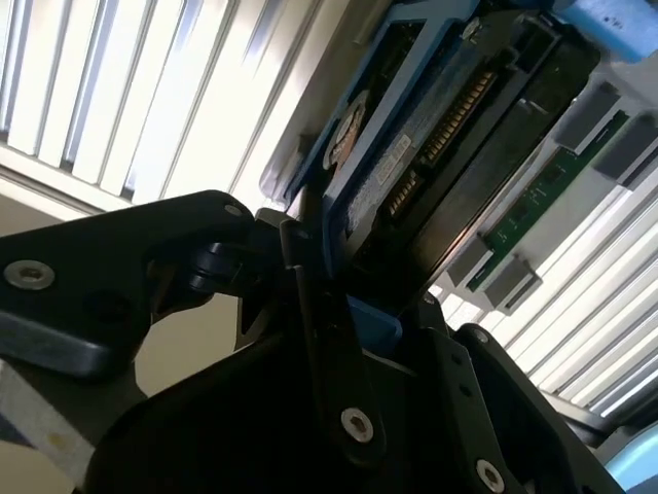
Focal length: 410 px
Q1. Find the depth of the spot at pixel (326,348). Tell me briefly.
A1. 79 mm.

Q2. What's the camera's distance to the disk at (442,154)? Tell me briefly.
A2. Somewhere near 103 mm.

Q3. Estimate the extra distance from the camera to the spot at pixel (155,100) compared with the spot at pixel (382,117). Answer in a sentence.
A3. The spot at pixel (155,100) sits 114 mm further back.

